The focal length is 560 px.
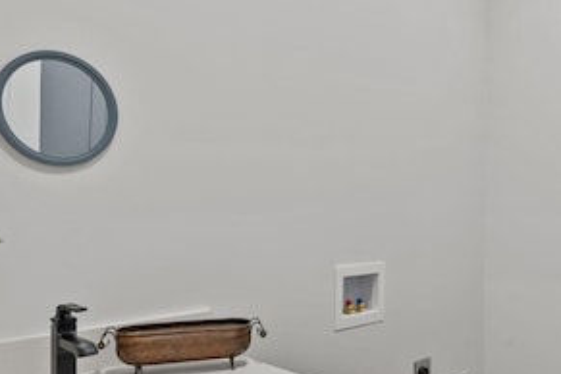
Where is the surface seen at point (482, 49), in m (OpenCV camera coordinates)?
(0.93, -0.63, 2.47)

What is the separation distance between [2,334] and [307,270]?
2.76 feet

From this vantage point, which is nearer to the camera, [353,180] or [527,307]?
[353,180]

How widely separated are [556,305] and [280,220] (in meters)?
1.30

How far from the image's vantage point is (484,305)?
2426mm

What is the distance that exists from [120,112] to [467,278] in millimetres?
1619

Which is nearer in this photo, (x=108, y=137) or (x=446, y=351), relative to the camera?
(x=108, y=137)

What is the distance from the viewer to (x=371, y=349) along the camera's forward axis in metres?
1.94

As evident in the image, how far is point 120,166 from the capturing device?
1.42m

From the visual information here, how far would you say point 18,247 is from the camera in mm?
1268

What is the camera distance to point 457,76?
2336 millimetres

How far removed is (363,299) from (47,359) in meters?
1.06

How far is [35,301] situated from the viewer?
128cm

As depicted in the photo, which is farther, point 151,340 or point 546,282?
point 546,282

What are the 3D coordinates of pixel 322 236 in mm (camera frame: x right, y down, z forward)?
(147, 163, 1810)

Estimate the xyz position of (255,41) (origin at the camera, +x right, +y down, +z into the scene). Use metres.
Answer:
(-0.06, -0.42, 1.68)

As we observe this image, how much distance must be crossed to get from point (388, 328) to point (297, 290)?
1.54ft

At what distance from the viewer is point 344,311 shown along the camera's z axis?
188 centimetres

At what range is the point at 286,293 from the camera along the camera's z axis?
171 centimetres

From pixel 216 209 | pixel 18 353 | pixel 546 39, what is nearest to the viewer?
pixel 18 353

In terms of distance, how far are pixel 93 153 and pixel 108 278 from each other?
29 cm

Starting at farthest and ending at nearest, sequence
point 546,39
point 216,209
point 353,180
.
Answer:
point 546,39 → point 353,180 → point 216,209

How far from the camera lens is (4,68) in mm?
1276
